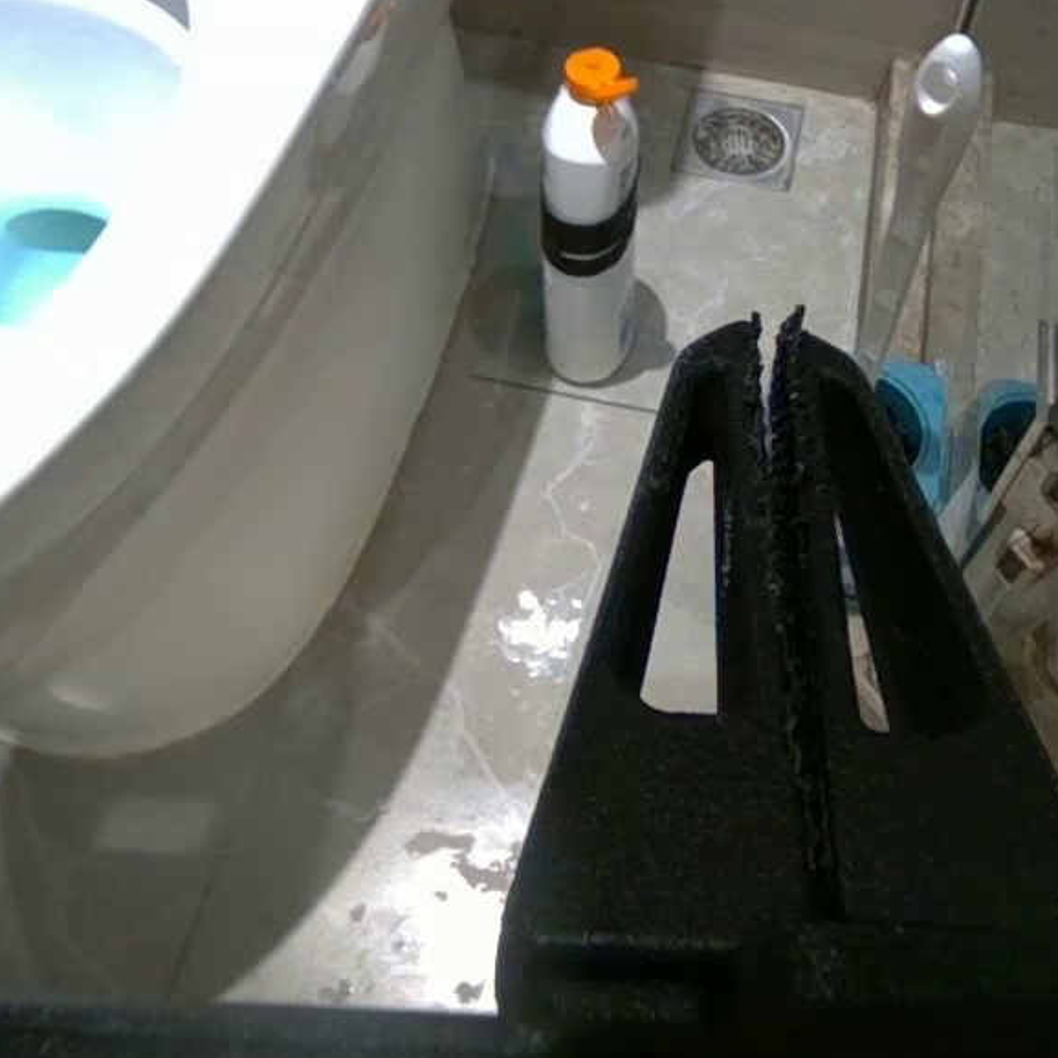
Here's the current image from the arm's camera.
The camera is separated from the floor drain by 1013 mm.
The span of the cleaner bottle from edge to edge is 61 mm.
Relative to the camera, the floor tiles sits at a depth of 805 mm.
